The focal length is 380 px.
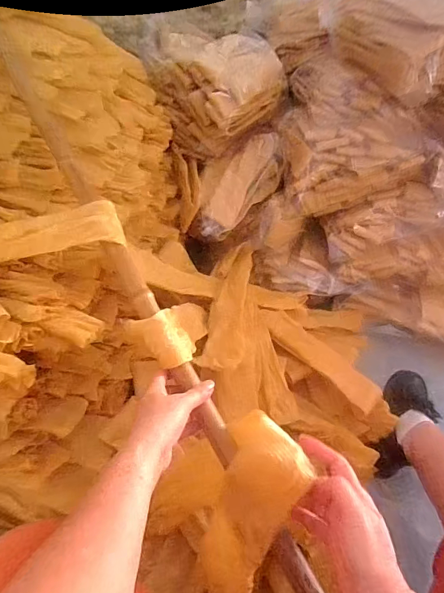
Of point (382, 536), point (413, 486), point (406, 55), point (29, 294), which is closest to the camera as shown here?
point (382, 536)

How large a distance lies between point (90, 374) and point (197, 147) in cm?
71.2

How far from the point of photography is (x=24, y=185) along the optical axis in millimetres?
635

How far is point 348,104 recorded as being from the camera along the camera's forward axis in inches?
40.31

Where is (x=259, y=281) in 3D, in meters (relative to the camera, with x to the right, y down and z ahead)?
(0.104, -0.042, 1.064)

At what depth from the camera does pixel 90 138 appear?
75.2cm

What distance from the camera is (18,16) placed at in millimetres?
780

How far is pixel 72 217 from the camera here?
21.08 inches

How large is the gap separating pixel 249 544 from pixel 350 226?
79.0 centimetres

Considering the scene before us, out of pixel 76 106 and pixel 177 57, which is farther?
pixel 177 57

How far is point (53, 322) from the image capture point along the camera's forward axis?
0.56 m

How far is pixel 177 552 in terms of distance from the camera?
60.3 centimetres

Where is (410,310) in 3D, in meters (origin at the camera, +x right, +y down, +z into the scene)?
(0.489, 0.037, 0.979)

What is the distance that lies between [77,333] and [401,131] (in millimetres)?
960

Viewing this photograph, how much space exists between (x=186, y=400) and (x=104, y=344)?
317 mm

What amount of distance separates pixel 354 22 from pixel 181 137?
553mm

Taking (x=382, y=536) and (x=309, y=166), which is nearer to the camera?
(x=382, y=536)

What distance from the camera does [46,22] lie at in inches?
32.29

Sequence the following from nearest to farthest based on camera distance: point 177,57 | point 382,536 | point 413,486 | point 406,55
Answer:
point 382,536 → point 413,486 → point 406,55 → point 177,57

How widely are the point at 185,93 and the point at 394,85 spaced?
527 mm

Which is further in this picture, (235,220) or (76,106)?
(235,220)

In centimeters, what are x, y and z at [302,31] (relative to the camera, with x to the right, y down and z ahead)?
(27.1, -89.0, 126.9)

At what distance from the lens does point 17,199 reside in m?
0.62
